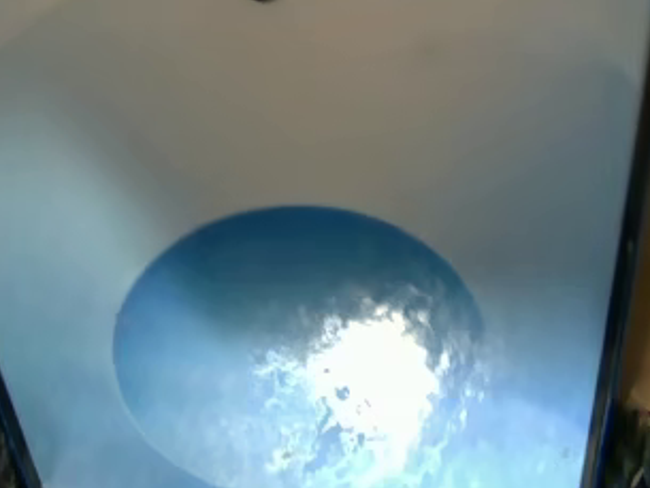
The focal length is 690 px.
Tell me how far into the scene pixel (480, 145) sits, measured from the camera. In cm, please.
Depth: 7.3 centimetres.
Compute the depth of pixel (3, 423) in camera coordinates. In cm, please.
I'd say 9.2 centimetres.
Can you measure pixel (103, 467) to pixel (480, 145)? In cm, please.
roughly 6.5 centimetres
What's the straight distance from pixel (3, 423) over to pixel (18, 314)? In cm, please.
It comes to 1.8 centimetres.
Report the point-to-point distance between pixel (627, 420) and pixel (450, 256). In cm, please.
approx 3.8 centimetres
